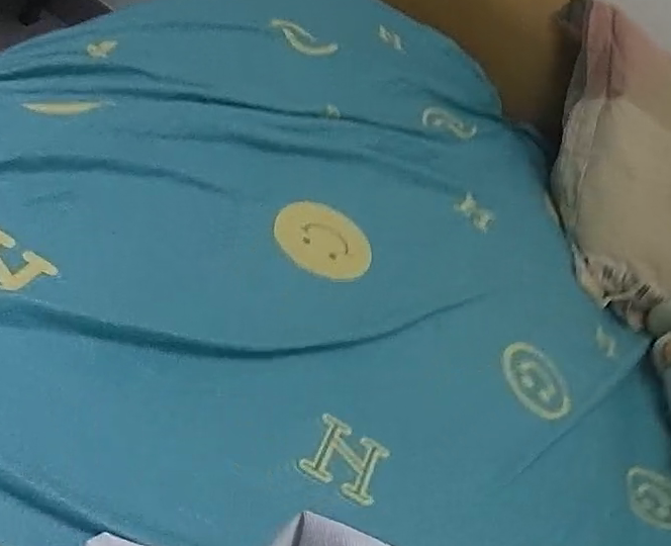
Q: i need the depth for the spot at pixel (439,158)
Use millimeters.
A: Somewhere near 708 millimeters.
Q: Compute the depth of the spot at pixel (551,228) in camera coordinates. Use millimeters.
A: The camera is 827 millimeters from the spot at pixel (551,228).
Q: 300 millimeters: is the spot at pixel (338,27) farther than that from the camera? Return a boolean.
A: True
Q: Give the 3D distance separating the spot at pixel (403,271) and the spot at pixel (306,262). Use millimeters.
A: It comes to 93 millimeters.
